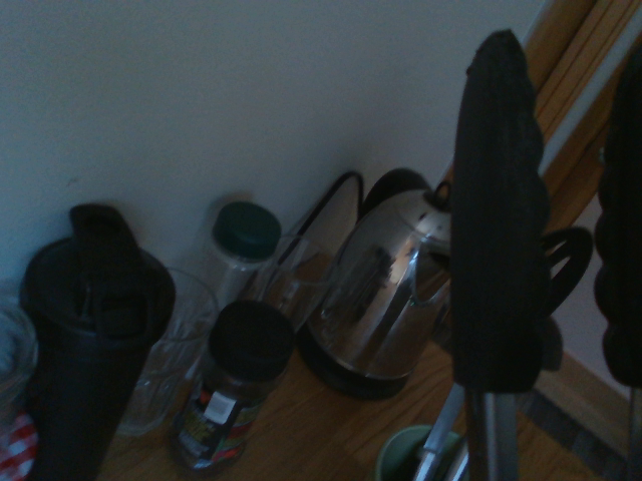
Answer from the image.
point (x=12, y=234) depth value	408 millimeters.
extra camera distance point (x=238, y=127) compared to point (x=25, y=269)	91 millimeters.
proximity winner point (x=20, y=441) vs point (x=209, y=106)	Point (x=20, y=441).
